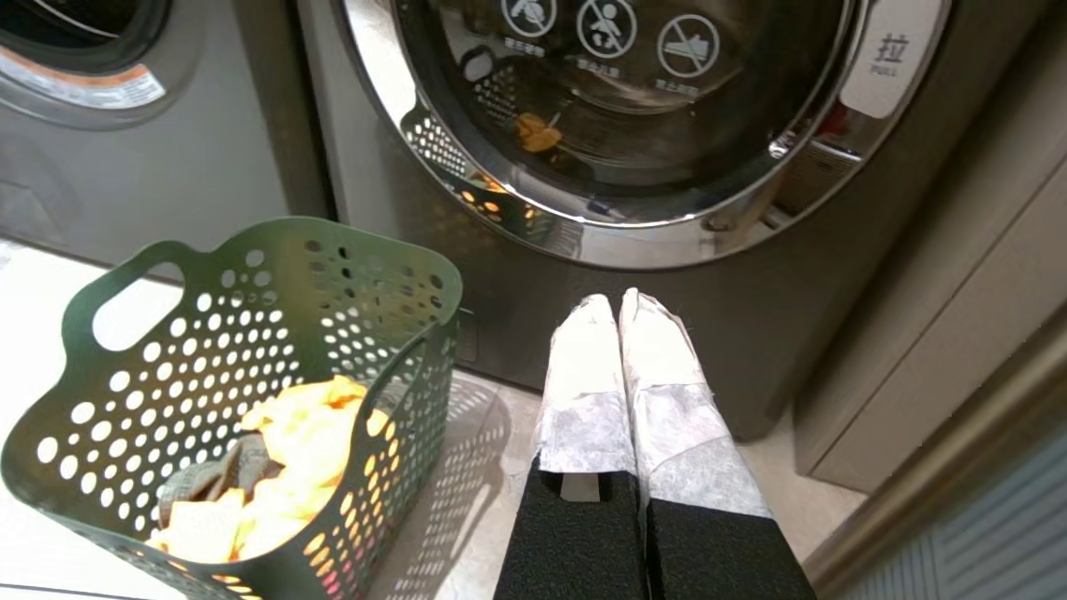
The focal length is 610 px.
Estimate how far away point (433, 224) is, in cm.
74.5
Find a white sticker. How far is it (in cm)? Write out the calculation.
Position in the image: (873, 89)
Opposite edges: (863, 41), (919, 63)
Span in pixels = √((919 − 863)² + (63 − 41)²) = 60 px
Real span ≈ 5.0 cm
Depth = focal length × real span / span in pixels = 610 × 5.0 / 60 = 50.8 cm
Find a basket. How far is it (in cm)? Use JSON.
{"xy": [318, 300], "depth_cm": 75.5}
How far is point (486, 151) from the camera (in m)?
0.646
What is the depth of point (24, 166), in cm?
86.2
